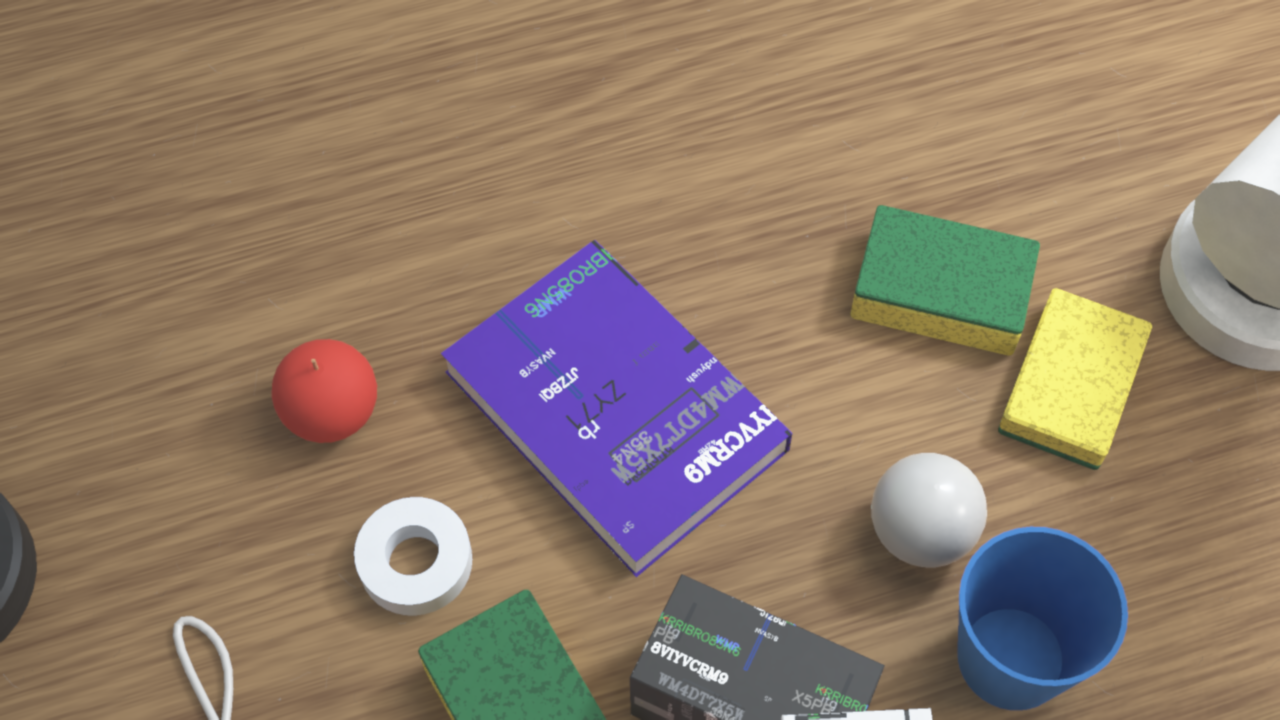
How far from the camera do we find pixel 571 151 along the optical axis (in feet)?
3.81

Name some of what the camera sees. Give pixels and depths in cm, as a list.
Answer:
- box (742, 664): 91.7 cm
- cup (1037, 616): 99.8 cm

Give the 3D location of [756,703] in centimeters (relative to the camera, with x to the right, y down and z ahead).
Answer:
(6.2, 18.2, 90.7)

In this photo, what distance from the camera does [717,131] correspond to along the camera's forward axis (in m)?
1.17

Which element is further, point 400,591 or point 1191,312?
point 1191,312

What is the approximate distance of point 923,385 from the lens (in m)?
1.08

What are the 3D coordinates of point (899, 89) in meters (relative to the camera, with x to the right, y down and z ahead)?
(0.180, -0.187, 1.183)

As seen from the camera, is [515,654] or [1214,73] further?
[1214,73]

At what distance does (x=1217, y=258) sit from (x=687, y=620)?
0.40 m

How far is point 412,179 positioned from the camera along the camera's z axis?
1150 mm

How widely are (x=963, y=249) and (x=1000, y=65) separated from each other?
181 millimetres

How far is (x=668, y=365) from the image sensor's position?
3.458ft

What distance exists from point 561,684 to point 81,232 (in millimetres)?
458

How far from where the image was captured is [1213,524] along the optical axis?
103.1cm

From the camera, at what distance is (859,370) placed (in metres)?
1.08

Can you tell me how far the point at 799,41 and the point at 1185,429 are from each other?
0.38 m

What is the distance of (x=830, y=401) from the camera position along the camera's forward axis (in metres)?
1.07

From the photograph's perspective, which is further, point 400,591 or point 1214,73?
point 1214,73
